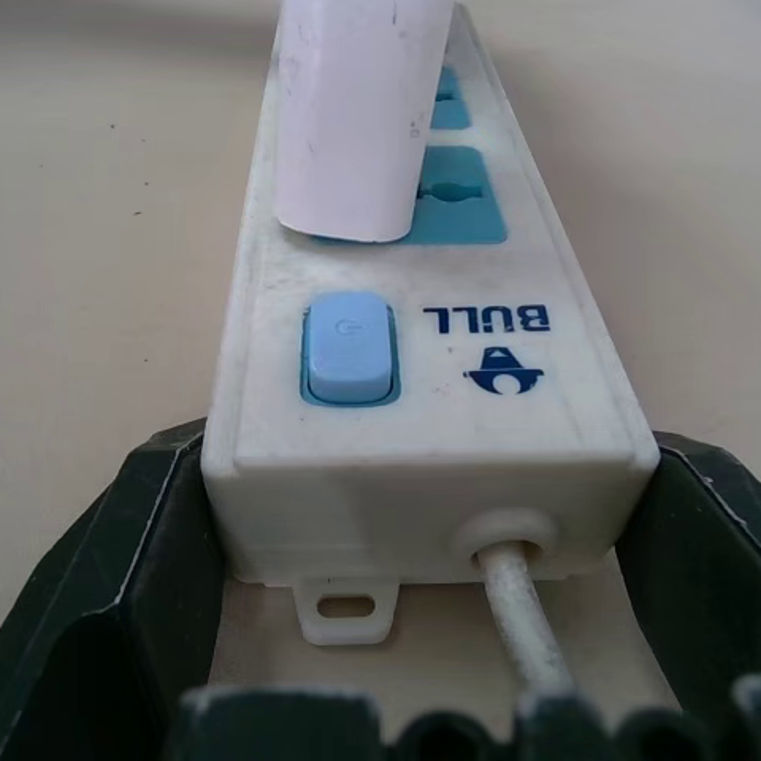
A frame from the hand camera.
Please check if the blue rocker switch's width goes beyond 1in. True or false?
False

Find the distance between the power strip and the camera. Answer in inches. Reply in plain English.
I'd say 3.1in.

